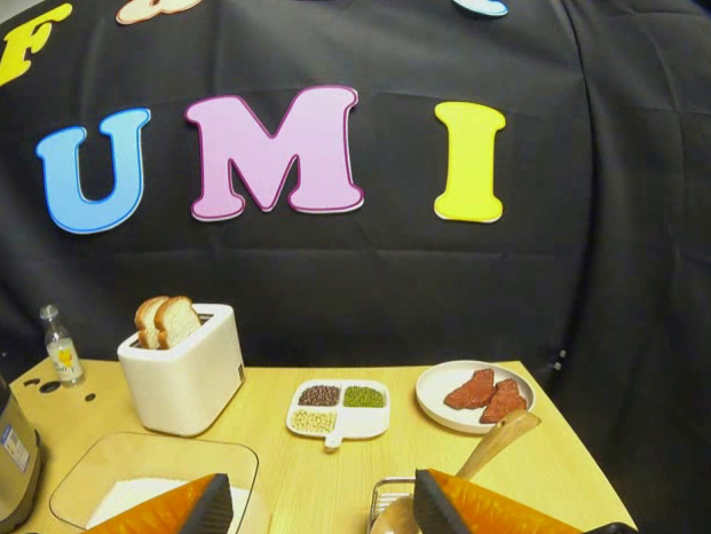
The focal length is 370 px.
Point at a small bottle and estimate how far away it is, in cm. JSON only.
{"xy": [58, 339], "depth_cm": 61.0}
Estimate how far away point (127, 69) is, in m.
0.566
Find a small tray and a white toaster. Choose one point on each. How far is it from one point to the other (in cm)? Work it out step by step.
Small tray: pixel (358, 423), depth ≈ 51.9 cm
White toaster: pixel (186, 379), depth ≈ 48.6 cm
Offset across the image ≈ 25.8 cm
Depth offset = 51.9 - 48.6 = 3.3 cm
Straight-line distance = √(offset across the image² + depth offset²) = √(25.8² + 3.3²) = 26.0 cm
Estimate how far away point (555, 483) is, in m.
0.337
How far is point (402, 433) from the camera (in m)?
0.496
